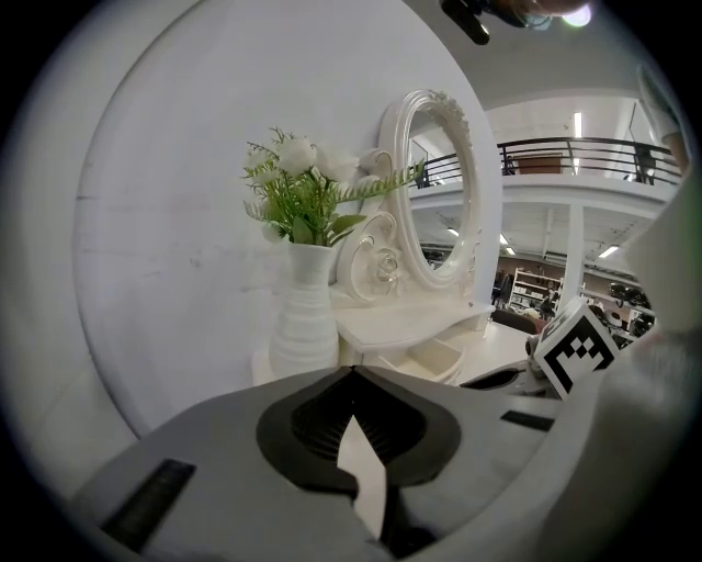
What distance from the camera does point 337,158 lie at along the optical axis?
10.7 centimetres

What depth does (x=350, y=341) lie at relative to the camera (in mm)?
215

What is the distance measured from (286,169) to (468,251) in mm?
700

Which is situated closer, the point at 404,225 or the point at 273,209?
the point at 273,209

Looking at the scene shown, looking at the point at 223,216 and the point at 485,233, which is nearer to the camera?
the point at 223,216

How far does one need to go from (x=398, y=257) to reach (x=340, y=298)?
0.17 metres

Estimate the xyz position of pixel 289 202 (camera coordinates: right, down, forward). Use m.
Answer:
(-0.064, -0.082, 0.158)

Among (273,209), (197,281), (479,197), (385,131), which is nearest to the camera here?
(273,209)

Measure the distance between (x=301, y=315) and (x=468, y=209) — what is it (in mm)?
761

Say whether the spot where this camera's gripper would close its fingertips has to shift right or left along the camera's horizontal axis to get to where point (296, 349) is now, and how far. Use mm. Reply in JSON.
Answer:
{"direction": "left", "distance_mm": 71}

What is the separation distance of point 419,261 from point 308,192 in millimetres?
330

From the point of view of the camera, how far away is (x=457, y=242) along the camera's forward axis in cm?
60.0

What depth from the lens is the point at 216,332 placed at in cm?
22.9

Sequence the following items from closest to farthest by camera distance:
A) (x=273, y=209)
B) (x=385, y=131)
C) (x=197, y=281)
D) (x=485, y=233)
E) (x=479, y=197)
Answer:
1. (x=273, y=209)
2. (x=197, y=281)
3. (x=385, y=131)
4. (x=479, y=197)
5. (x=485, y=233)

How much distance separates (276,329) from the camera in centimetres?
19.3

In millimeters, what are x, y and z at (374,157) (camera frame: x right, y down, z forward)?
(48, -244, 280)

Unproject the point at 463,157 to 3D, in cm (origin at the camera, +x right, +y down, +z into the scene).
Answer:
(47.0, -51.3, 51.2)

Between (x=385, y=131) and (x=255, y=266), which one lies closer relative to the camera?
(x=255, y=266)

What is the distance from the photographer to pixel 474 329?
1.744 ft

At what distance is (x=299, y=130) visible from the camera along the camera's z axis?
235 mm

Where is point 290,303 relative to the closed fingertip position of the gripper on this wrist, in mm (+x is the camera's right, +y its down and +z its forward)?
(-80, -26, 82)

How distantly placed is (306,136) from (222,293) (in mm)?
316

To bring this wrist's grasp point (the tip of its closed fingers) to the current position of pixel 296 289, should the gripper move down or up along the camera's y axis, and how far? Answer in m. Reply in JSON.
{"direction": "up", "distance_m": 0.043}

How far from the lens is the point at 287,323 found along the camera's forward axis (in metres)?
0.19

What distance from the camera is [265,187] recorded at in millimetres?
148

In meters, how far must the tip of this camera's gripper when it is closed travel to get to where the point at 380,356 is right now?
0.13
